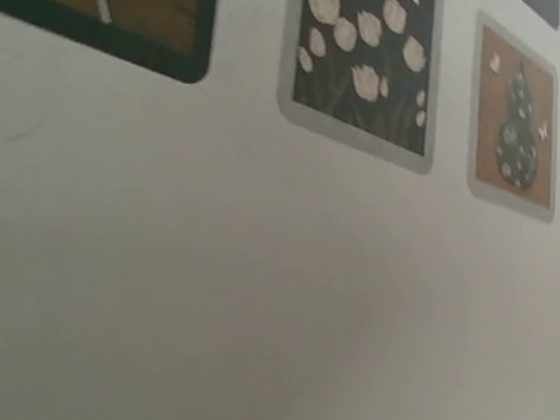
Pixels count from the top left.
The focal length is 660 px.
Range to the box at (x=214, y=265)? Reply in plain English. About 8.3 cm from the camera.
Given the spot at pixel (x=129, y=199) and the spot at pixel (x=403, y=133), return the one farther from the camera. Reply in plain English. The spot at pixel (x=403, y=133) is more distant.
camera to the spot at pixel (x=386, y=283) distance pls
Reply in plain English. Maybe 10.6 cm.
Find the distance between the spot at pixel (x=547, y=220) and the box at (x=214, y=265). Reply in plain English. My estimate is 9.6 cm.
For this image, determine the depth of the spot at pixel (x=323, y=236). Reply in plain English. I'd estimate 9.6 cm.
